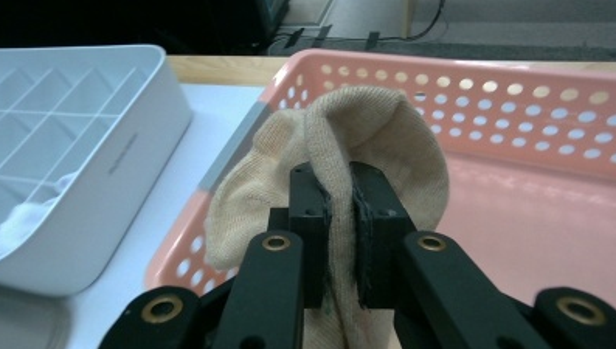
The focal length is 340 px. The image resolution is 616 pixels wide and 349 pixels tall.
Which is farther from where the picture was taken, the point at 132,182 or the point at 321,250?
the point at 132,182

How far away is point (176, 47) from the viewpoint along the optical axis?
1.456 meters

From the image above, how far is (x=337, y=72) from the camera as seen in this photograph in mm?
270

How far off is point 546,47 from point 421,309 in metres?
1.654

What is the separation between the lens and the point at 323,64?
0.883 feet

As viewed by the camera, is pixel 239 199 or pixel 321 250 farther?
pixel 239 199

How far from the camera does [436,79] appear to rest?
24.0cm

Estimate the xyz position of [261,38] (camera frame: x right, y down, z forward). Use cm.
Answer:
(-21.7, -63.9, 156.7)

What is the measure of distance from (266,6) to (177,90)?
53.05 inches

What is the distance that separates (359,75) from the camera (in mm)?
264

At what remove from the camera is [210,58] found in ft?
1.596

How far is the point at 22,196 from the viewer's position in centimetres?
30.5

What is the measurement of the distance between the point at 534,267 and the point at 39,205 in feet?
1.148

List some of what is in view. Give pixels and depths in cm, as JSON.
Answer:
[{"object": "pink perforated plastic basket", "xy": [520, 103], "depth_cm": 22.8}, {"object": "beige knit sock", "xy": [380, 132], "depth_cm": 11.0}]

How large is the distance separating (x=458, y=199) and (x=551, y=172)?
7.3 centimetres

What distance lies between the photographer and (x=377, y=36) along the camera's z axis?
1.578 m

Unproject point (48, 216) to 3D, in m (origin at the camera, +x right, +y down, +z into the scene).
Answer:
(-0.173, 0.028, 0.222)

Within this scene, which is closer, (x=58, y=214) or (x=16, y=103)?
(x=58, y=214)
